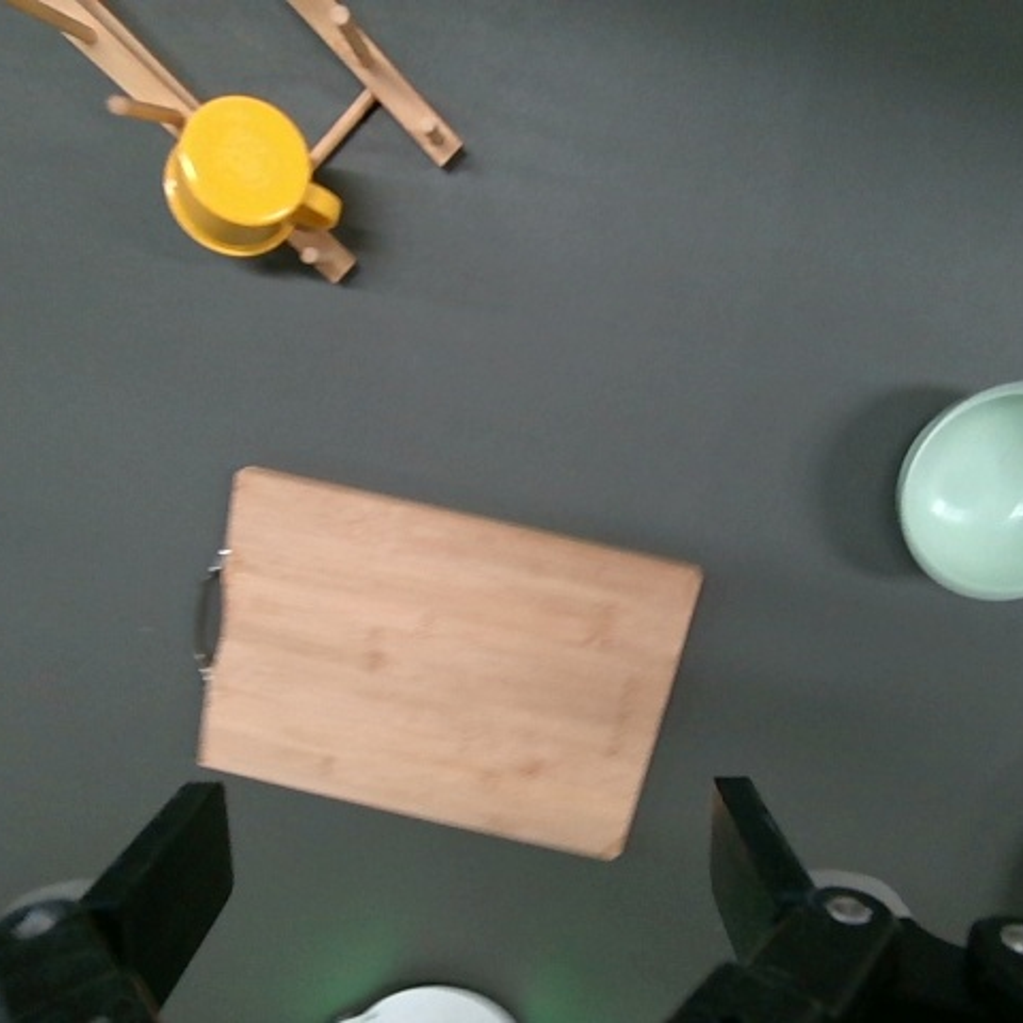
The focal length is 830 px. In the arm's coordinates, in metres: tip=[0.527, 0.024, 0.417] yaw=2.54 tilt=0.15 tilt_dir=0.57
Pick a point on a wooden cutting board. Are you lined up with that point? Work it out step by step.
Wooden cutting board: pixel (425, 661)
Spot straight below the gripper: (545, 472)
Error right in the image ≈ -0.088 m
Error up in the image ≈ -0.138 m
Image right, in the arm's axes = (cos(yaw), sin(yaw)) = (cos(2.54), sin(2.54)) = (-0.824, 0.566)
Image up, in the arm's axes = (-sin(yaw), cos(yaw)) = (-0.566, -0.824)
Move = error right * image right + error up * image up = -0.088 * (-0.824, 0.566) + (-0.138) * (-0.566, -0.824) = (0.151, 0.064) m
New position = tip + move = (0.527, 0.024) + (0.151, 0.064) = (0.678, 0.088) m
Distance to move = sqrt(0.151^2 + 0.064^2) = 0.164 m
Lined up (within 0.02 m)? 0.164 >= 0.02, so no
